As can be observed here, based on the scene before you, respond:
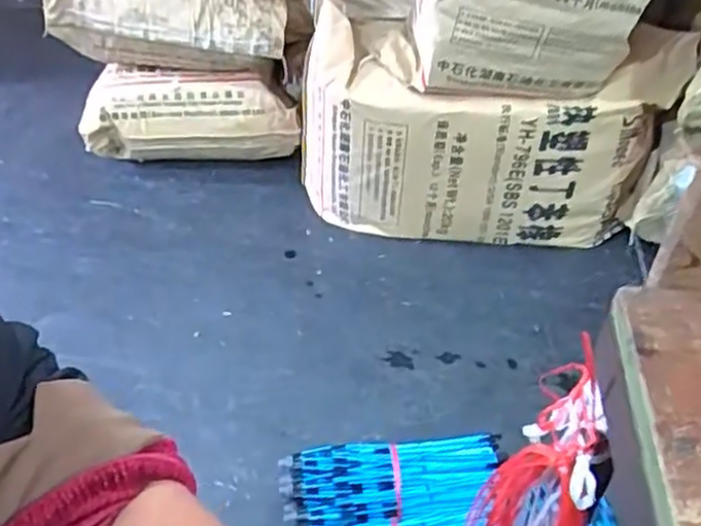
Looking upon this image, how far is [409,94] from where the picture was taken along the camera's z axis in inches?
52.96

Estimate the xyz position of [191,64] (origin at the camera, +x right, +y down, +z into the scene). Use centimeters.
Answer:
(-36.2, -45.4, 164.2)

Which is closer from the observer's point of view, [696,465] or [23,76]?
[696,465]

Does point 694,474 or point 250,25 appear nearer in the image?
point 694,474

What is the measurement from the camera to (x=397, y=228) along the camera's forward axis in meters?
1.582

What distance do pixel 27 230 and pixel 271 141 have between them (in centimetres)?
63.8

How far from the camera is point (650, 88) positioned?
1396 millimetres

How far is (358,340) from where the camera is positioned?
4.524 feet

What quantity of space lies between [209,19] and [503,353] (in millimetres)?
911

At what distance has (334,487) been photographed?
1.038m

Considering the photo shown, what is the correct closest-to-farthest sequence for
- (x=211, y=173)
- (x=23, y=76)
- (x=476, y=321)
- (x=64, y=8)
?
(x=476, y=321), (x=64, y=8), (x=211, y=173), (x=23, y=76)

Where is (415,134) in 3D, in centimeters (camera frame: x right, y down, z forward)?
(12.6, -24.9, 139.6)

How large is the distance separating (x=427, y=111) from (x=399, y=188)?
0.667ft

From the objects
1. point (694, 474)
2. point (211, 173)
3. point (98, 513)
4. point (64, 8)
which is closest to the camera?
point (98, 513)

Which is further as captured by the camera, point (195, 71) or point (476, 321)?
point (195, 71)

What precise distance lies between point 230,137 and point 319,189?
28.2 cm

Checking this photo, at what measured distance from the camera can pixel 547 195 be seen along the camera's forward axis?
1.506 m

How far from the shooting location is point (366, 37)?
1616mm

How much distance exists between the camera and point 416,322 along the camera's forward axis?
143.4 cm

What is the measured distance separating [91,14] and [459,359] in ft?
3.627

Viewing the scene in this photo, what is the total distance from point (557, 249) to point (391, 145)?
0.442 metres

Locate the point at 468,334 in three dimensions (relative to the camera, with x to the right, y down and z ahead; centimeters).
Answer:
(23.1, 13.9, 141.4)

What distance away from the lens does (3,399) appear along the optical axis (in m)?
0.250
